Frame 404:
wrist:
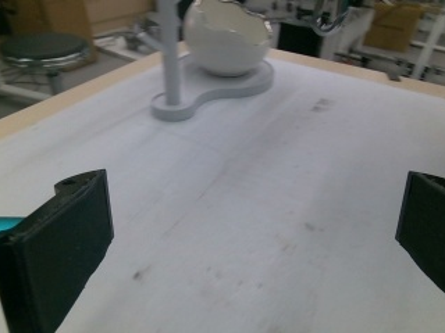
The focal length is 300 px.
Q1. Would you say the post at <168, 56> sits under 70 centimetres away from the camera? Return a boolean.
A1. True

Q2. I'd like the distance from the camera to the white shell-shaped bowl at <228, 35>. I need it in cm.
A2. 40.4 centimetres

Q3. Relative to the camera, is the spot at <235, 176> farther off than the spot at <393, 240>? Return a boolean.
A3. True

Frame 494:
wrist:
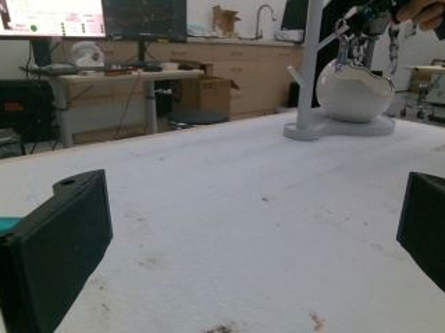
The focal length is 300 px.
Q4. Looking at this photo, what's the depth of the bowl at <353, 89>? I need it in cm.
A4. 49.8 centimetres

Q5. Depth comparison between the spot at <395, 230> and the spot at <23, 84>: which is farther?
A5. The spot at <23, 84>

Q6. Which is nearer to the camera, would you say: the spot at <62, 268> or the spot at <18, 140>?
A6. The spot at <62, 268>

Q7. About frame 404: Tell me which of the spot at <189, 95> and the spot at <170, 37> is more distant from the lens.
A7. The spot at <189, 95>

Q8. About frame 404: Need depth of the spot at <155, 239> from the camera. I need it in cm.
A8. 23.9 centimetres

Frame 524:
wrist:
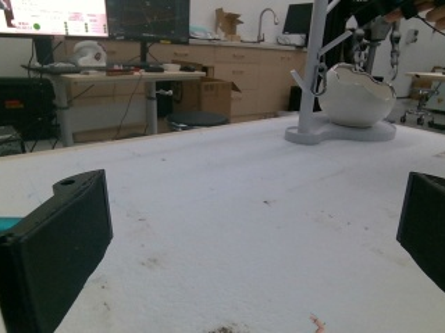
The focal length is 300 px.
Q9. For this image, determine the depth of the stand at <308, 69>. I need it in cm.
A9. 45.6 centimetres

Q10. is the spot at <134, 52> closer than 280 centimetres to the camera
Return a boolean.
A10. True

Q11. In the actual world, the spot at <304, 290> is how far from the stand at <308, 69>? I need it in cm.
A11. 36.7 centimetres

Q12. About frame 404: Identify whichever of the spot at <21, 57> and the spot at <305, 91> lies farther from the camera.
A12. The spot at <21, 57>

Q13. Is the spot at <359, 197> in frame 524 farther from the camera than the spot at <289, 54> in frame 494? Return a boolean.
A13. False

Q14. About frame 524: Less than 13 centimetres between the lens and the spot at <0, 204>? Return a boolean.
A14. False

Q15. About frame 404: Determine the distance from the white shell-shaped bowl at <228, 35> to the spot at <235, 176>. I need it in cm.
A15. 21.2 centimetres

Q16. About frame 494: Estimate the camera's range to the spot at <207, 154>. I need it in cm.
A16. 39.8 centimetres

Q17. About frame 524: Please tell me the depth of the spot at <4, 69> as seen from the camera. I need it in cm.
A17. 232.8 centimetres

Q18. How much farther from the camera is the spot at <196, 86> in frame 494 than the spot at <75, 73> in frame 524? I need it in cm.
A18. 95.4 centimetres

